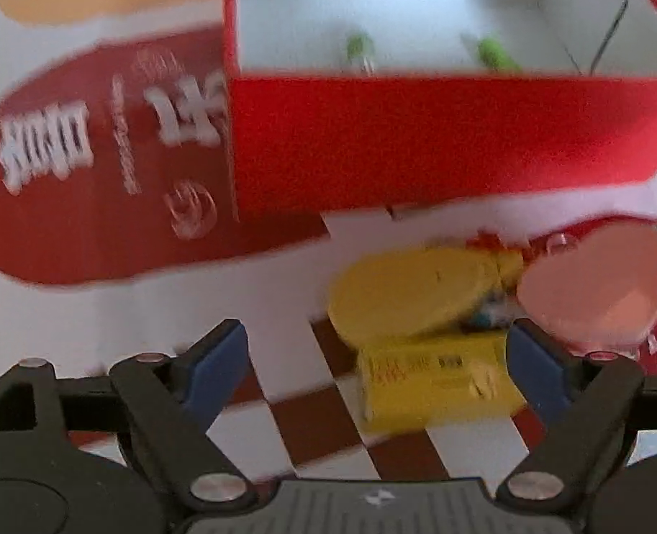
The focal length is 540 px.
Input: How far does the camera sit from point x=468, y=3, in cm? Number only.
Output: 40.2
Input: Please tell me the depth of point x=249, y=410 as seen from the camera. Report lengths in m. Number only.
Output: 0.224
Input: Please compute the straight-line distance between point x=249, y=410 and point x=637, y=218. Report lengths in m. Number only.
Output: 0.261
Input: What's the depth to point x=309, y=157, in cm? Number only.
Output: 24.0
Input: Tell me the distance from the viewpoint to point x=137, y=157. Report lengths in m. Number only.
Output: 0.296
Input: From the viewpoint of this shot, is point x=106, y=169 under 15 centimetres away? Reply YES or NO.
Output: NO
